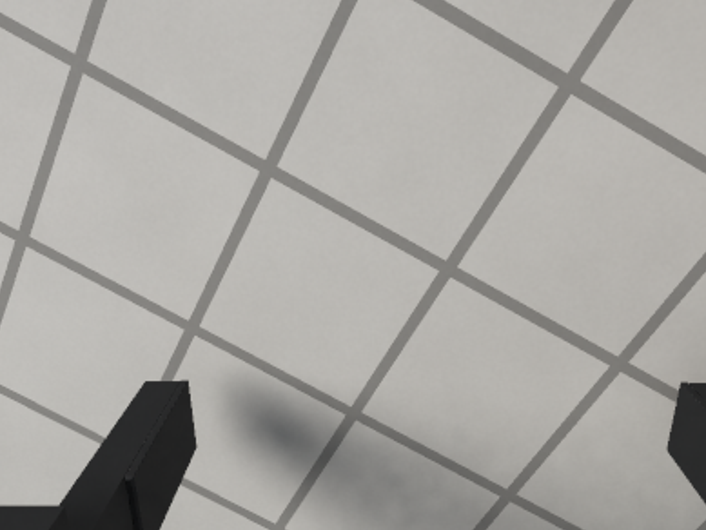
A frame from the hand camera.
How big a vertical shift, in the gripper's own frame, aims the gripper at the spot at [88, 71]? Reply in plain English.
About 59 mm up.
Along the tool's pointing axis, how far past the tip is the spot at [88, 71]? Reply in plain English.
Around 11 mm forward.
To center the gripper on the spot at [88, 71], go left or right? Reply in plain English.
Pretty sure it's left.
